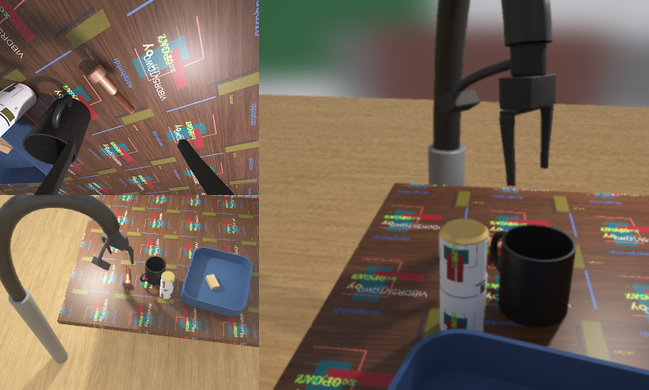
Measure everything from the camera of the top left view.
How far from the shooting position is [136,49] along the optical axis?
19.4 cm

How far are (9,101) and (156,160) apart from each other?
364 mm

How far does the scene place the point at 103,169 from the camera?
400 mm

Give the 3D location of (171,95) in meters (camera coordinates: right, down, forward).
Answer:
(0.074, -0.004, 0.242)

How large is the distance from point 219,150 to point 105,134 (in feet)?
0.93

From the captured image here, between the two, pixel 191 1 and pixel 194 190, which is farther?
pixel 194 190

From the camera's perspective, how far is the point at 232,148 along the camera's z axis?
1.083 ft

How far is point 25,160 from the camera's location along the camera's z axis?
373mm

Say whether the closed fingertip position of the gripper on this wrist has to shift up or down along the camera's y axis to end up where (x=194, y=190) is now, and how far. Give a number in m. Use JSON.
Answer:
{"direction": "down", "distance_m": 0.272}

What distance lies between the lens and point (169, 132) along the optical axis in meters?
0.30

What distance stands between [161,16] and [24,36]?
0.20 m

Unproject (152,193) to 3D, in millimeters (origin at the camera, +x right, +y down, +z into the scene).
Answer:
(82, 364, 493)

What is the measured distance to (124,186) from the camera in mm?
467

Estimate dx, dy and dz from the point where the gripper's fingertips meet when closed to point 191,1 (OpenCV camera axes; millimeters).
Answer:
(78, -165, 34)

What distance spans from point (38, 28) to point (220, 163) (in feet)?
1.67

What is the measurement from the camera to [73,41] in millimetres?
183

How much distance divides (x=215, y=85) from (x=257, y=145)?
0.696ft

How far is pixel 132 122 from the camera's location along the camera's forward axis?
0.921 ft

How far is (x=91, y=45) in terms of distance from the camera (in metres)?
0.19

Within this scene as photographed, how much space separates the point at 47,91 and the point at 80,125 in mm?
99

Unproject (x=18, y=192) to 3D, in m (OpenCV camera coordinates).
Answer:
(-0.544, 0.461, 0.547)
